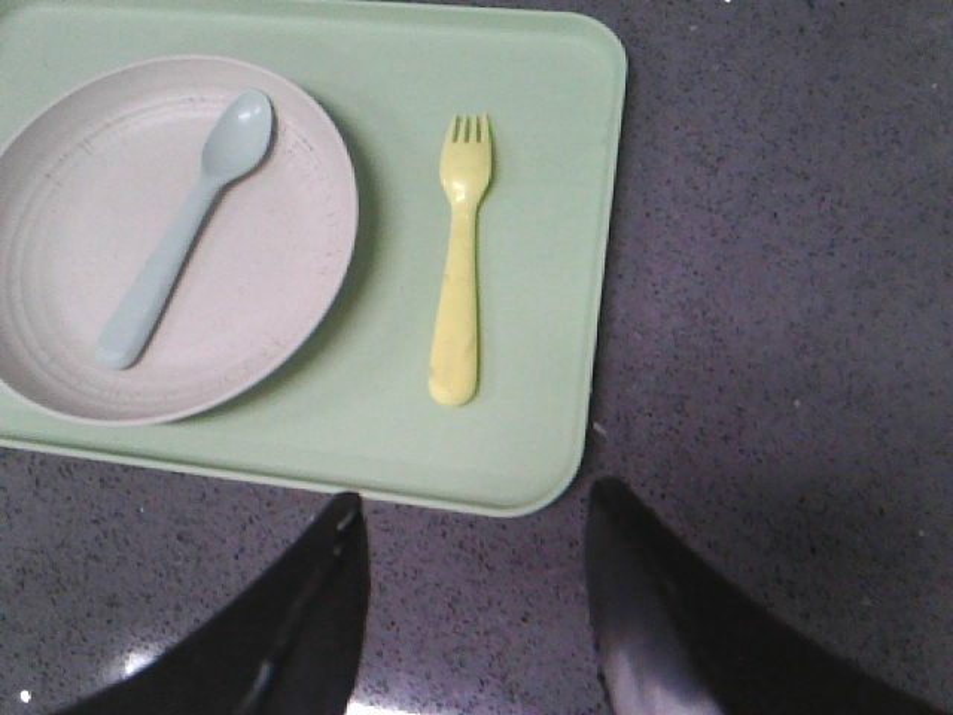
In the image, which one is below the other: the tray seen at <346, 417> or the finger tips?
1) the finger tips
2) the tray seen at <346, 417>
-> 1) the finger tips
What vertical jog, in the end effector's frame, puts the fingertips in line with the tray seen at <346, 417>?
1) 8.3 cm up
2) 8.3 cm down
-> 2) 8.3 cm down
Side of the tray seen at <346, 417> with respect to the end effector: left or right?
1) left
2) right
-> 1) left
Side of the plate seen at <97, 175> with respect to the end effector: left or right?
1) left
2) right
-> 1) left
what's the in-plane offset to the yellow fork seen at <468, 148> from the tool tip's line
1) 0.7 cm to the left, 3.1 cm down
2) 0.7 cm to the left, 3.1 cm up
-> 2) 0.7 cm to the left, 3.1 cm up
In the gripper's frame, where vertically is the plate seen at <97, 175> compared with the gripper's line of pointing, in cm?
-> 1.5 cm up
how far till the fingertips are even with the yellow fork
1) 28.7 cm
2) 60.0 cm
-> 1) 28.7 cm
